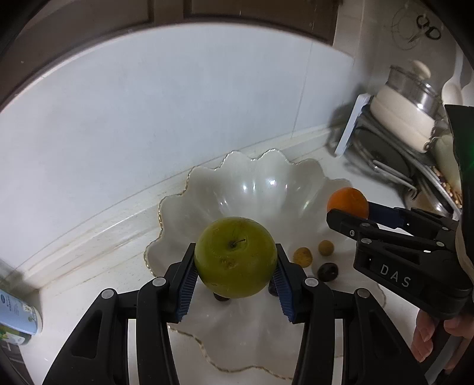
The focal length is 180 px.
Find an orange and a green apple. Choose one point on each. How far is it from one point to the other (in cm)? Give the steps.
Orange: at (348, 199), depth ≈ 14.3 cm
Green apple: at (236, 250), depth ≈ 8.9 cm
Difference in the image plane ≈ 10.5 cm
Depth difference = 14.3 − 8.9 = 5.4 cm
Distance = √(difference in the image plane² + depth difference²) = √(10.5² + 5.4²) = 11.8 cm
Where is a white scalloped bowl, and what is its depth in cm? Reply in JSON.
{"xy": [239, 334], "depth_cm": 17.1}
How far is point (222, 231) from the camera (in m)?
0.097
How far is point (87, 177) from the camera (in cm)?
15.2
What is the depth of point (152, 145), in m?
0.184
